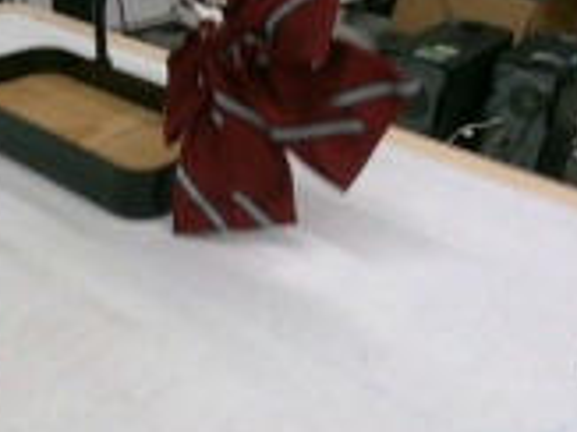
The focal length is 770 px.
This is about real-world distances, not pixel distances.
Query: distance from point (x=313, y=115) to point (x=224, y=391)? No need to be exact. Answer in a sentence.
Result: I get 0.14 m.
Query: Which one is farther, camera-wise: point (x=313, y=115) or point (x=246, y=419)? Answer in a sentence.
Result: Point (x=313, y=115) is further away.
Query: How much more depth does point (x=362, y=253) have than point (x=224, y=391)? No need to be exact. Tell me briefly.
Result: Roughly 0.10 m.
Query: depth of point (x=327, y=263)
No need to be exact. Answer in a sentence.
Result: Its depth is about 0.37 m.
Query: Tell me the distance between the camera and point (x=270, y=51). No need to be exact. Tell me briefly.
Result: 0.35 m, roughly.
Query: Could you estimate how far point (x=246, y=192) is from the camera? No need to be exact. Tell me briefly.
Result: Maybe 0.38 m.
